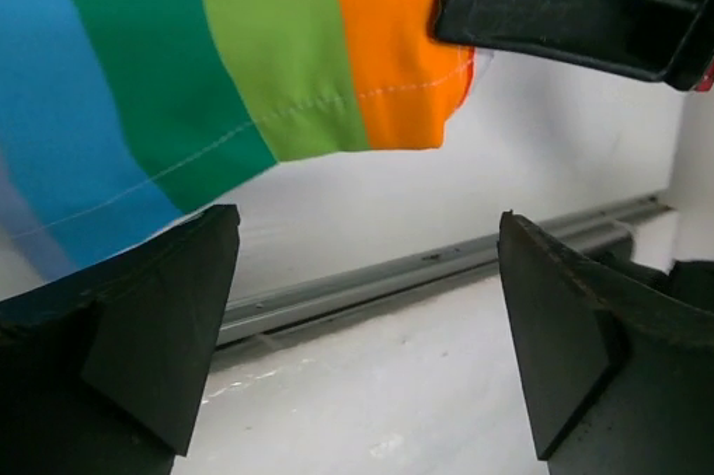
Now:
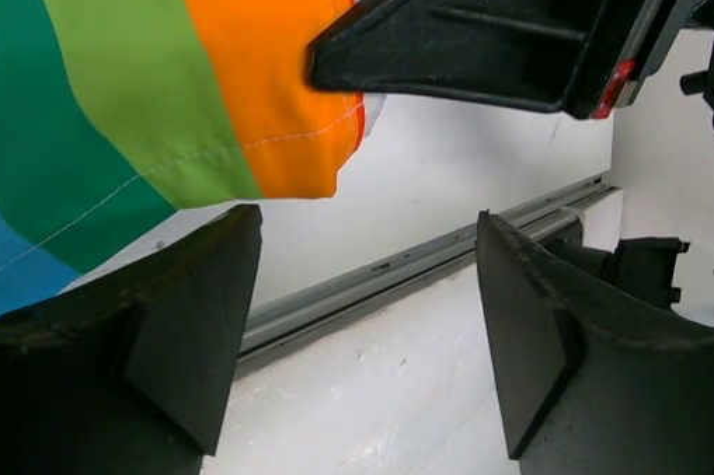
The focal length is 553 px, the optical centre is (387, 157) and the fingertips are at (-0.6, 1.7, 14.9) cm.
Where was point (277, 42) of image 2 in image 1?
out of view
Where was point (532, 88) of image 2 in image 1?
[636, 57]
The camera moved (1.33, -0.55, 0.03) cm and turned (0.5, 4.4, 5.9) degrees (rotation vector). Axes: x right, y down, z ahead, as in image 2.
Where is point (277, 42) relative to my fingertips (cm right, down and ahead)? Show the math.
Same point in image 1: out of view, so can't triangulate
Depth by eye ≈ 13.2 cm
Right of the camera = (x - centre x) · depth / focal length = (277 - 387) · 13.2 / 553 = -2.6 cm
Down from the camera = (y - centre y) · depth / focal length = (42 - 157) · 13.2 / 553 = -2.7 cm
From the fingertips = (right, down, depth) - fingertips = (-2.6, -2.7, 13.2) - (-0.6, 1.7, 14.9) = (-2.0, -4.4, -1.7) cm
Is that point where the fingertips would close? no
